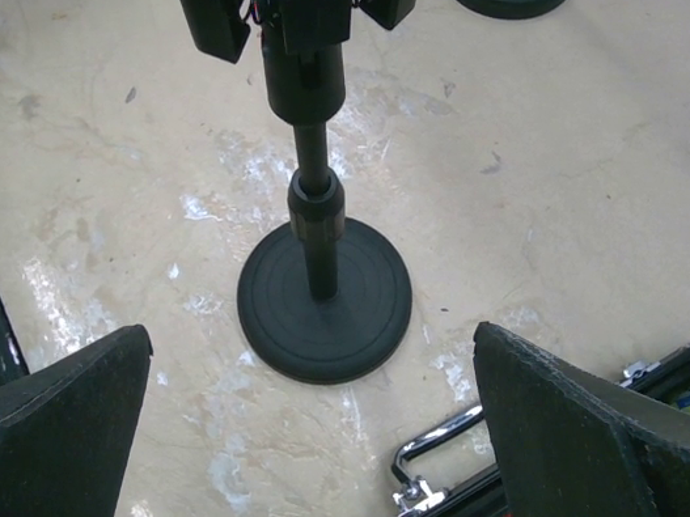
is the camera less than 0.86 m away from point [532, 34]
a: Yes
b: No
a

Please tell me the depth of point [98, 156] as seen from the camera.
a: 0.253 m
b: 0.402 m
b

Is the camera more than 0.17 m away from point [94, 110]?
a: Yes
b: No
a

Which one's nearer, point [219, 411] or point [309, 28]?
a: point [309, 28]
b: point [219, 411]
a

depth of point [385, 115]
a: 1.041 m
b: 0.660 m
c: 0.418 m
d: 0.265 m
c

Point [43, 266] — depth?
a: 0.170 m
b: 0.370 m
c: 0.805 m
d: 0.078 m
b

